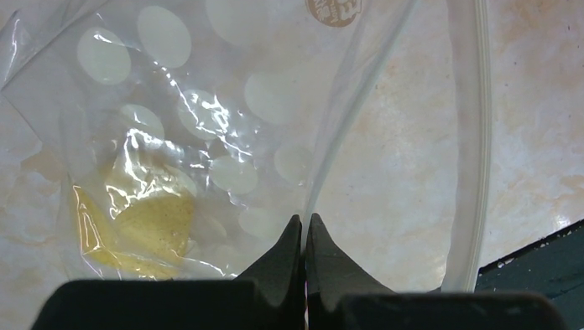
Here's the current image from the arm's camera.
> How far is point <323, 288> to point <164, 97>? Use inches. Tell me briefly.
The straight-line distance between point <323, 288> and point <164, 97> is 9.3 in.
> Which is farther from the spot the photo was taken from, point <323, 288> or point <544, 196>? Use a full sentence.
In terms of distance to the camera, between point <323, 288> and point <544, 196> the larger belongs to point <544, 196>.
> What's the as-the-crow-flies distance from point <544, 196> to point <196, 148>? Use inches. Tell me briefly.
distance from point <544, 196> to point <196, 148> is roughly 12.4 in
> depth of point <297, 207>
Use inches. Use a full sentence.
Seen from the camera, point <297, 207> lies at a depth of 12.0 in.
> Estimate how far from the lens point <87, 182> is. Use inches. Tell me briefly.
The distance between the lens and point <87, 182> is 11.0 in.
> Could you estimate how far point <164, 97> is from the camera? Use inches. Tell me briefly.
Point <164, 97> appears at a camera distance of 10.9 in.
